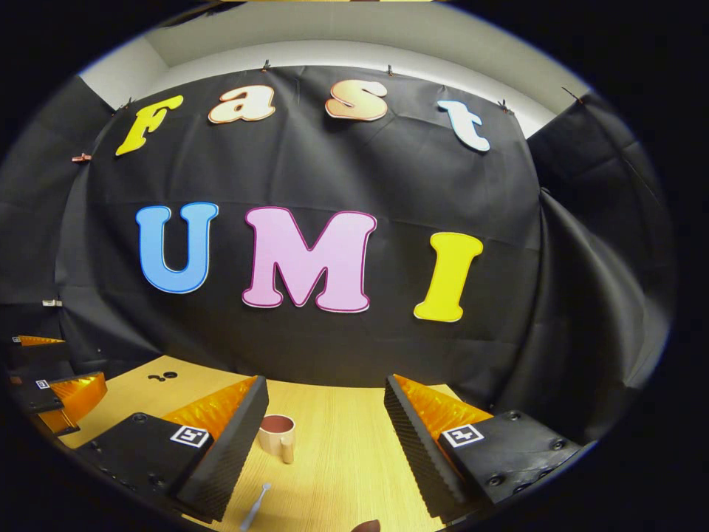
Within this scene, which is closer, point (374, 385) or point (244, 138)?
point (244, 138)

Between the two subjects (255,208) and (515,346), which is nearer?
(255,208)

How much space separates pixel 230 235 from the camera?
1.972 feet

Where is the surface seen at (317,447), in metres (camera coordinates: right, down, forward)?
(-0.065, 0.472, 0.387)

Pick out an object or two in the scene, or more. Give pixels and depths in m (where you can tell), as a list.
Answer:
- spoon (256, 505)
- beige cup (278, 435): 0.316 m

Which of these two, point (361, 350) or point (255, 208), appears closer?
point (255, 208)

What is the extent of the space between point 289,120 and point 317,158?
0.604 feet

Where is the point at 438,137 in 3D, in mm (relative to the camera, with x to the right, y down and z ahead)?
(299, -488, 658)

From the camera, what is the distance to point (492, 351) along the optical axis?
2.335 ft

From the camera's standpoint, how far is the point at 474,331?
2.290ft

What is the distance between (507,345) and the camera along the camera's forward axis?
28.18 inches

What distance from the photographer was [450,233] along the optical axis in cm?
66.6

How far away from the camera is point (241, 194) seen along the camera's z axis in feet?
1.94

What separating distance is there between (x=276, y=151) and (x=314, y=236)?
319 mm

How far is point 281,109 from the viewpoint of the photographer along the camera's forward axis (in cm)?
58.0

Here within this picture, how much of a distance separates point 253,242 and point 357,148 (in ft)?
1.45

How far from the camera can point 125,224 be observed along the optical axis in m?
0.52
